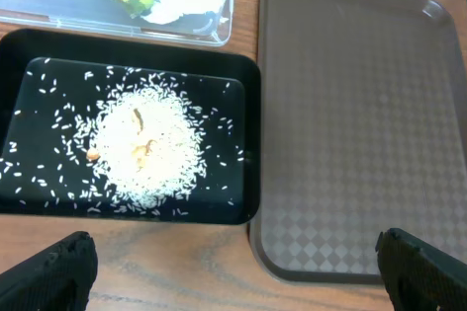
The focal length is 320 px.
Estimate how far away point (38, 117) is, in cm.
34.0
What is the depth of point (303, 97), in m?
0.405
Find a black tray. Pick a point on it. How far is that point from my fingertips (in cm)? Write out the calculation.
Where the fingertips would meet: at (231, 247), depth: about 9.5 cm
Black tray: at (220, 82), depth: about 39.2 cm
Ahead = object depth - fingertip depth = 39.2 - 9.5 = 29.7 cm
Right of the fingertips: about -1.7 cm
Down from the fingertips: about -9.6 cm
Distance = sqrt(ahead^2 + right^2 + down^2) = sqrt(29.7^2 + (-1.7)^2 + (-9.6)^2) = 31.3 cm
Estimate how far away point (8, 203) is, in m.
0.309
